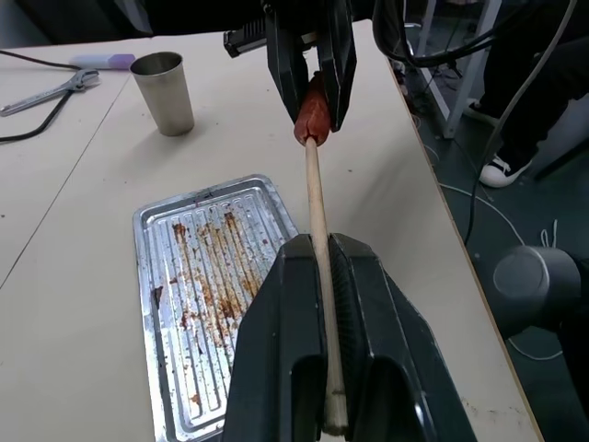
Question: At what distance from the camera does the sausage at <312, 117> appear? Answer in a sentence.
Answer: The distance between the lens and the sausage at <312, 117> is 15.2 centimeters.

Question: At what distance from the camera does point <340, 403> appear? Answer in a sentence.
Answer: The distance between the lens and point <340, 403> is 6.7 centimeters.

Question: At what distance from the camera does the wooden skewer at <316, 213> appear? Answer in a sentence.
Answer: The distance between the lens and the wooden skewer at <316, 213> is 10.2 centimeters.

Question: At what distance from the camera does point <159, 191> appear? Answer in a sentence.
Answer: The distance between the lens and point <159, 191> is 38.4 centimeters.

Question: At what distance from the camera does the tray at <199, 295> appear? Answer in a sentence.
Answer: The distance between the lens and the tray at <199, 295> is 28.8 centimeters.

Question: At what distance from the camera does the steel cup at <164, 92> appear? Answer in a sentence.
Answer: The distance between the lens and the steel cup at <164, 92> is 40.4 centimeters.

